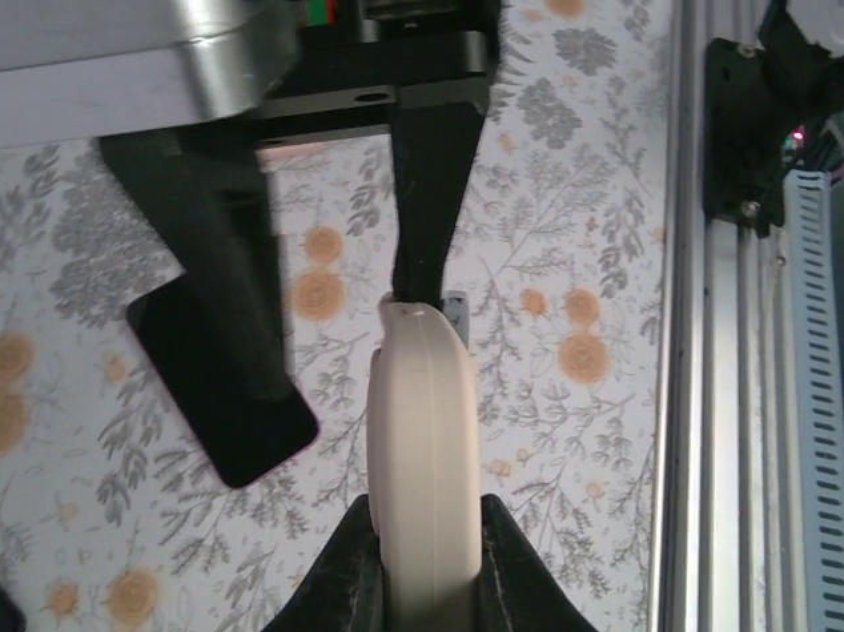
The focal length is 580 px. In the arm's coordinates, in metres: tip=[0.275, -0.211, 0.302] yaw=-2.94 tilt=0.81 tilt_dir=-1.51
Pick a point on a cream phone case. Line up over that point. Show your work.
Cream phone case: at (423, 441)
Where the gripper would land: (426, 526)
Offset right in the picture ≈ -0.005 m
Offset up in the picture ≈ 0.009 m
Picture right, in the arm's axes = (cos(yaw), sin(yaw)) = (cos(-2.94), sin(-2.94)) = (-0.980, -0.200)
Picture up, in the arm's axes = (-sin(yaw), cos(yaw)) = (0.200, -0.980)
Move = offset right × picture right + offset up × picture up = -0.005 × (-0.980, -0.200) + 0.009 × (0.200, -0.980) = (0.007, -0.008) m
New position = tip + move = (0.275, -0.211) + (0.007, -0.008) = (0.282, -0.219) m
Length of the move = √(0.007² + (-0.008)²) = 0.011 m
Lined up already (within 0.02 m)? 0.011 < 0.02, so yes
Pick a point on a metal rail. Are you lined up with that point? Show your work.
Metal rail: at (700, 401)
Where the gripper would land: (426, 526)
Offset right in the picture ≈ 0.255 m
Offset up in the picture ≈ 0.094 m
Picture right, in the arm's axes = (cos(yaw), sin(yaw)) = (cos(-2.94), sin(-2.94)) = (-0.980, -0.200)
Picture up, in the arm's axes = (-sin(yaw), cos(yaw)) = (0.200, -0.980)
Move = offset right × picture right + offset up × picture up = 0.255 × (-0.980, -0.200) + 0.094 × (0.200, -0.980) = (-0.231, -0.143) m
New position = tip + move = (0.275, -0.211) + (-0.231, -0.143) = (0.044, -0.354) m
Length of the move = √((-0.231)² + (-0.143)²) = 0.272 m
Lined up (within 0.02 m)? 0.272 ≥ 0.02, so no
